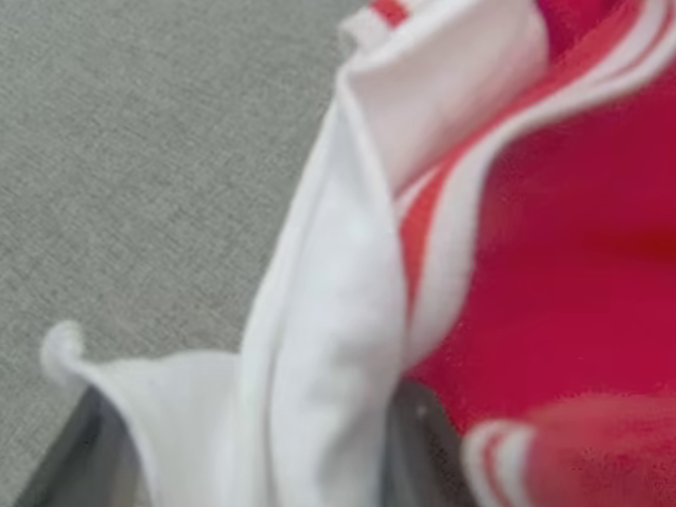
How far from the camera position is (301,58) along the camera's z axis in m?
0.256

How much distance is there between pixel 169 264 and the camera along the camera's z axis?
0.222 metres

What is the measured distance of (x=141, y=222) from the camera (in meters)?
0.234

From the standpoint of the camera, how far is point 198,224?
227 mm

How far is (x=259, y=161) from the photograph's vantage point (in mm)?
234

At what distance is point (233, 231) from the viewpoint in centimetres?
22.2

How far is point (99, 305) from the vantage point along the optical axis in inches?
8.72
